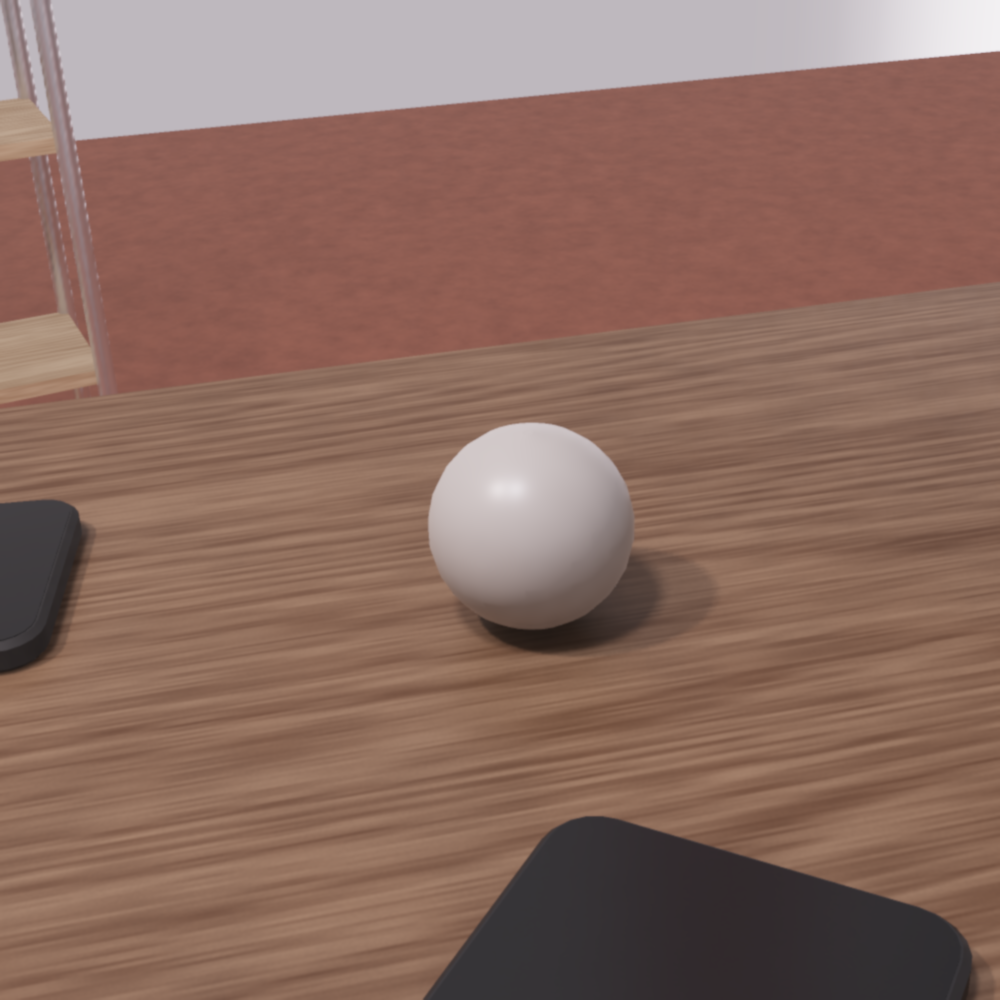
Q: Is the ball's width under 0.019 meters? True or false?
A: false
